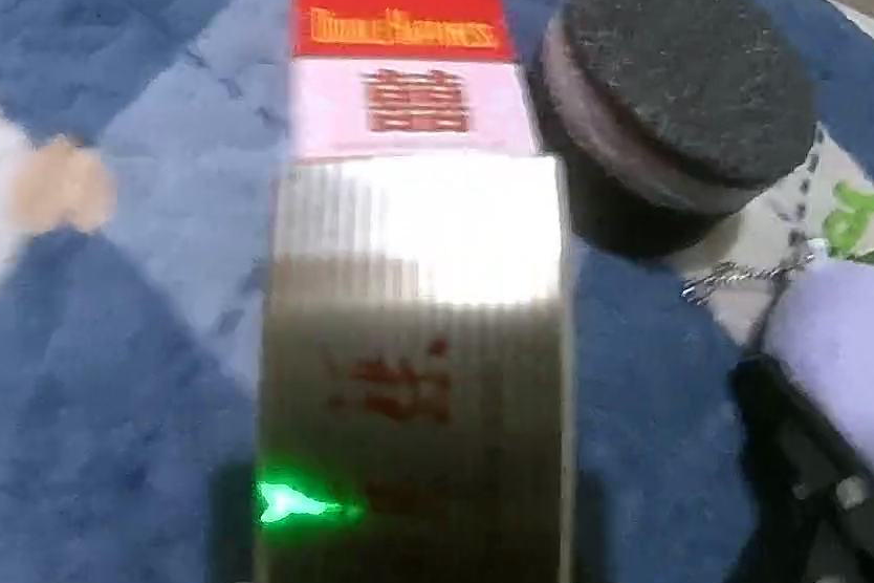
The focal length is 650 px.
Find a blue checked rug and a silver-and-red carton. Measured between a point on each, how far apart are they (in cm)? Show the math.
Blue checked rug: pixel (43, 298), depth ≈ 13.9 cm
Silver-and-red carton: pixel (415, 424), depth ≈ 7.8 cm
Offset in the image plane ≈ 9.1 cm
Depth offset = 13.9 - 7.8 = 6.1 cm
Straight-line distance = √(offset in the image plane² + depth offset²) = √(9.1² + 6.1²) = 11.0 cm
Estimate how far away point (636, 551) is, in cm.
14.4
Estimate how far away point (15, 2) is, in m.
0.161
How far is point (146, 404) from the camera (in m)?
0.137
